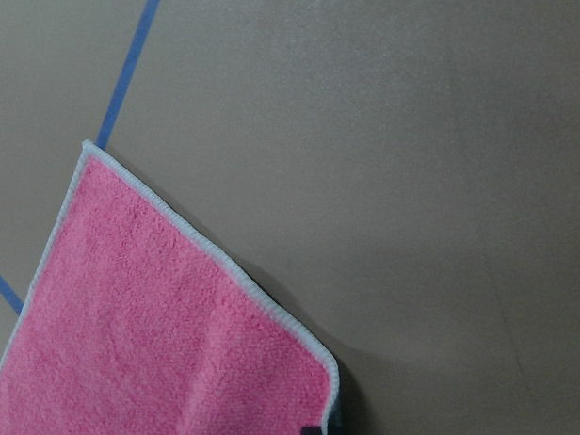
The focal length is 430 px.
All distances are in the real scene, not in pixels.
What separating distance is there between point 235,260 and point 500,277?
0.366ft

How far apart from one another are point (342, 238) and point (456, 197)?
47 millimetres

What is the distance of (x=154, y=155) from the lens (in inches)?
9.26

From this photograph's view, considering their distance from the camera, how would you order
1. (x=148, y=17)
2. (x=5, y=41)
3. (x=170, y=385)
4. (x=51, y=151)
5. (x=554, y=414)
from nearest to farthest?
(x=554, y=414) < (x=170, y=385) < (x=148, y=17) < (x=51, y=151) < (x=5, y=41)

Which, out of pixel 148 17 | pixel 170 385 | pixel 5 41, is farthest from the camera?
pixel 5 41

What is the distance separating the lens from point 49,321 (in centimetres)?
27.3

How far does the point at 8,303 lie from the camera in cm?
30.5

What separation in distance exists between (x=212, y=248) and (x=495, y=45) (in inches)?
5.67

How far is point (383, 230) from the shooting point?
16.8 cm

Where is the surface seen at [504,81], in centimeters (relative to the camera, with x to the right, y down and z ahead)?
(7.3, -4.7, 14.9)

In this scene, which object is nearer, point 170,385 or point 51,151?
point 170,385

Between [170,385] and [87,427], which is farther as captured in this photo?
[87,427]

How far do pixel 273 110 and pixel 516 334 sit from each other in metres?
0.131

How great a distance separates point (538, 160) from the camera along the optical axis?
0.143 meters

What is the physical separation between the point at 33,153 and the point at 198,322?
0.185 meters

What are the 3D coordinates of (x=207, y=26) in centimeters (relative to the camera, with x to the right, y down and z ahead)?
(-4.2, -9.7, 22.0)

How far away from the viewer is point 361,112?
175mm

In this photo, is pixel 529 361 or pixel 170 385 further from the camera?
pixel 170 385

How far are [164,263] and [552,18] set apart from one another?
19.3 centimetres

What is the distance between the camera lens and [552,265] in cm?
14.0

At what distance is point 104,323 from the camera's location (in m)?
0.245

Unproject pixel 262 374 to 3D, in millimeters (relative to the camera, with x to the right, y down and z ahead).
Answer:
(-12, 67, 187)

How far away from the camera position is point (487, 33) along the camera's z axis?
0.153 m
